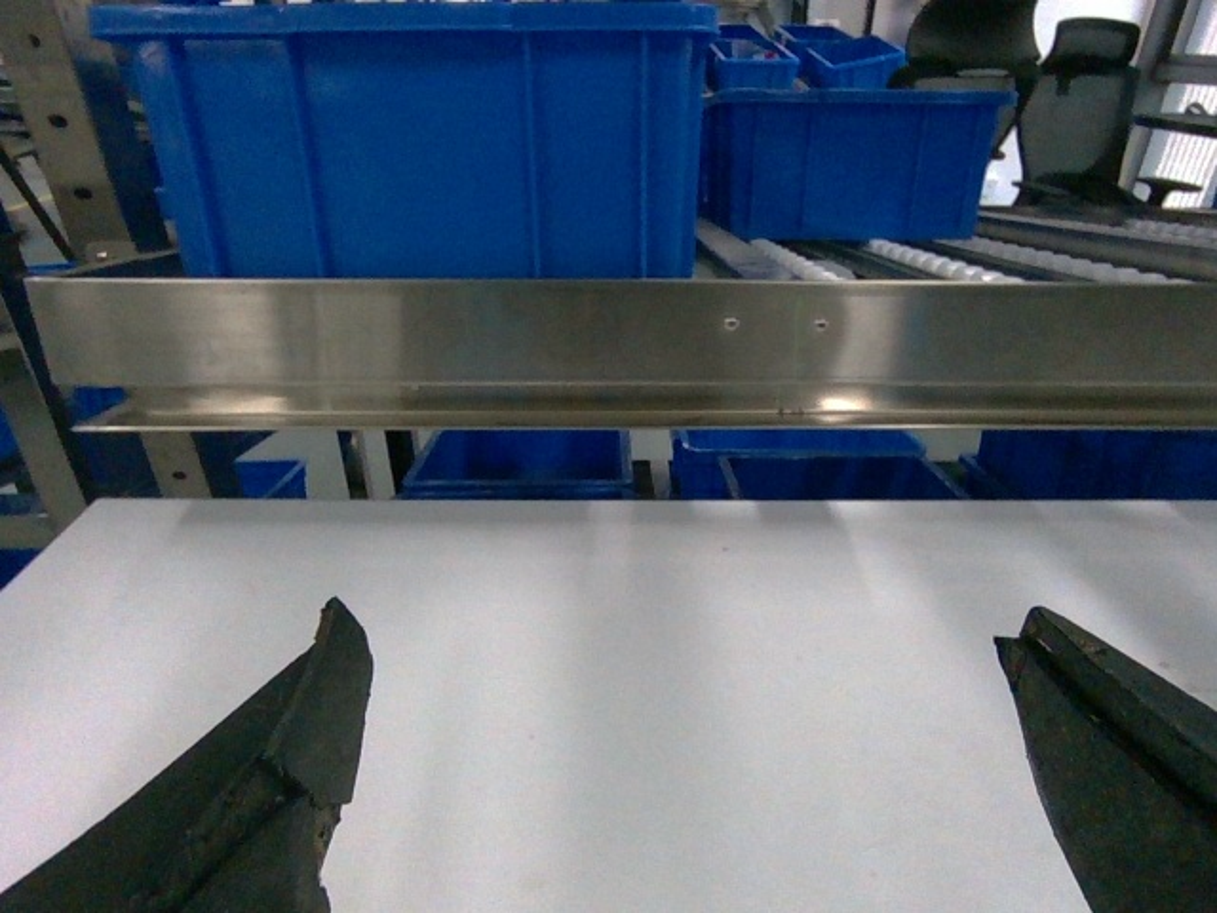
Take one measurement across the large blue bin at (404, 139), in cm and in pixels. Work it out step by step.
Actual span ≈ 32.4 cm
Opposite edges: (154, 139), (696, 139)
Span in the image = 696 − 154 = 542 px
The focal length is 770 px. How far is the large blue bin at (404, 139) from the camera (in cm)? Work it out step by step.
Depth = focal length × actual span / span in the image = 770 × 32.4 / 542 = 46.0 cm
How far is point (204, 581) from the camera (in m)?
0.509
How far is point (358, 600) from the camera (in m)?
0.493
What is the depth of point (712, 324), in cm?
49.1
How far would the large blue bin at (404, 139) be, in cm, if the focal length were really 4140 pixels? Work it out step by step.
Depth = focal length × actual span / span in the image = 4140 × 32.4 / 542 = 247.5 cm
